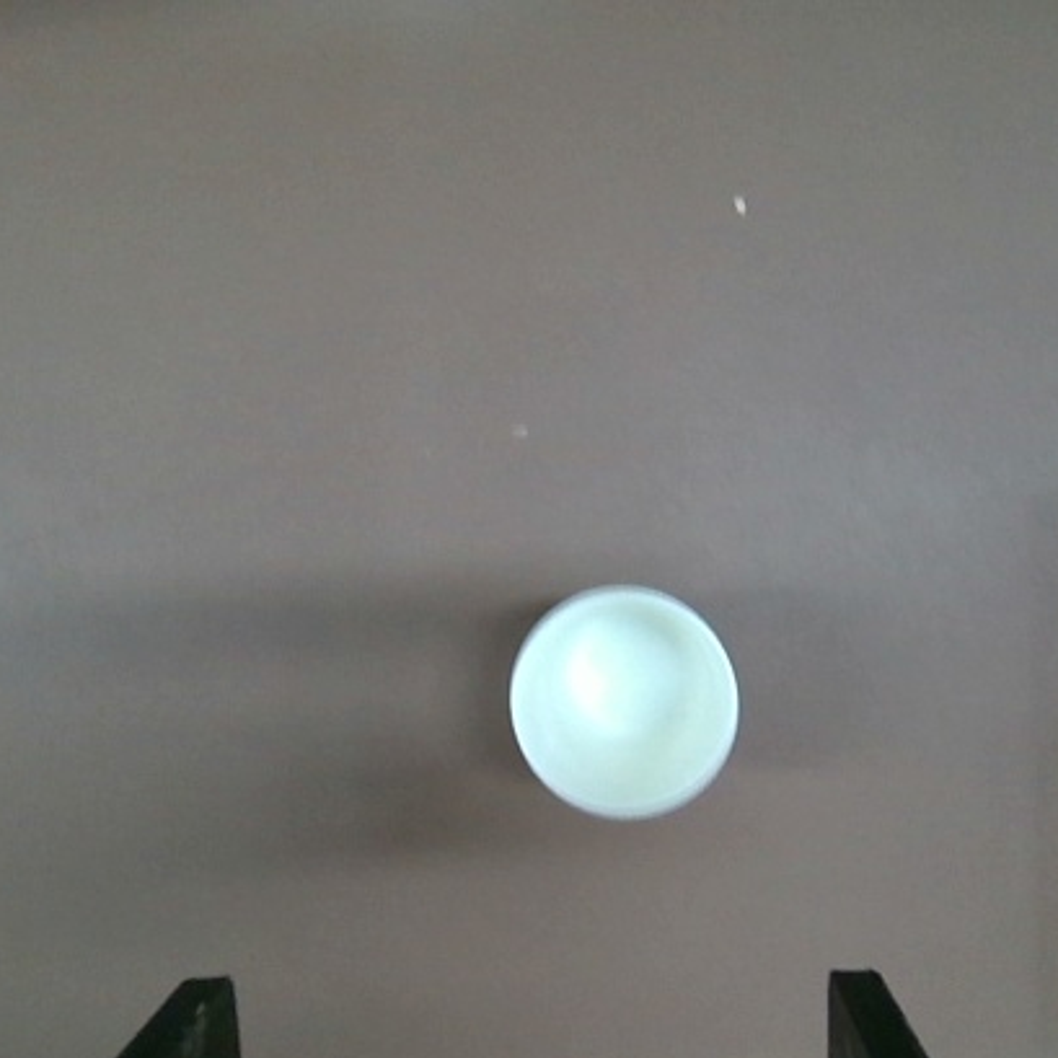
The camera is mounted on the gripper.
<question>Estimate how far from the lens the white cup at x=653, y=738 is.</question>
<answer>approx. 36.8 cm</answer>
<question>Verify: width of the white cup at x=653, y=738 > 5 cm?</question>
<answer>yes</answer>
